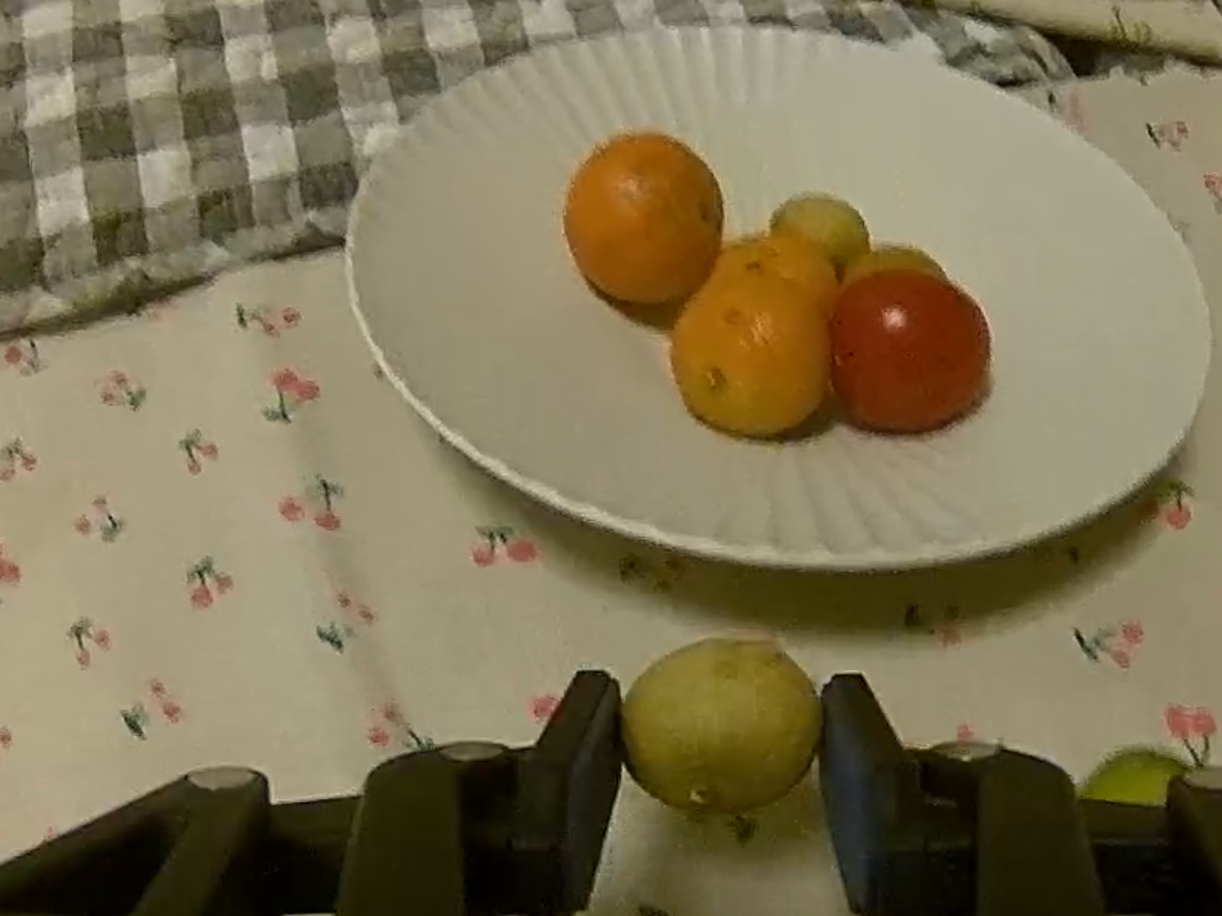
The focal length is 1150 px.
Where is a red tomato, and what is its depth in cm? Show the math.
Pixel: (910, 345)
Edge pixels: (910, 272), (910, 432)
Span in pixels = 432 - 272 = 160 px
True span: about 3.6 cm
Depth = focal length * true span / span in pixels = 1150 * 3.6 / 160 = 25.9 cm
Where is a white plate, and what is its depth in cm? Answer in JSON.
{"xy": [475, 309], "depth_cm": 26.3}
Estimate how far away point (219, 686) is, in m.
0.211
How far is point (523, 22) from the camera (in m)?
0.337
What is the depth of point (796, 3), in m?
0.376
